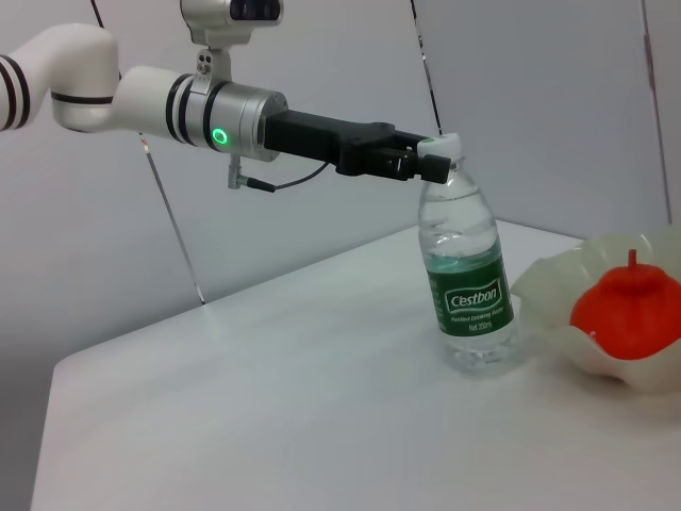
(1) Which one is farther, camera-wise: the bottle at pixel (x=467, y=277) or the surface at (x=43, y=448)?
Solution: It would be the surface at (x=43, y=448).
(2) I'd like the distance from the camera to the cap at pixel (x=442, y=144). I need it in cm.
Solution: Approximately 46.8 cm.
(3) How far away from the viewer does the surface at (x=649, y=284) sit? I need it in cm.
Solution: Estimated at 45.0 cm.
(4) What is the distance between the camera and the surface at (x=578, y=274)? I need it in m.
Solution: 0.562 m from the camera.
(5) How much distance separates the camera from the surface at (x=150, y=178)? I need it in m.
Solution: That's 0.843 m.
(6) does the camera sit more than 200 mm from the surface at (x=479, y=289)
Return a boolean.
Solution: True
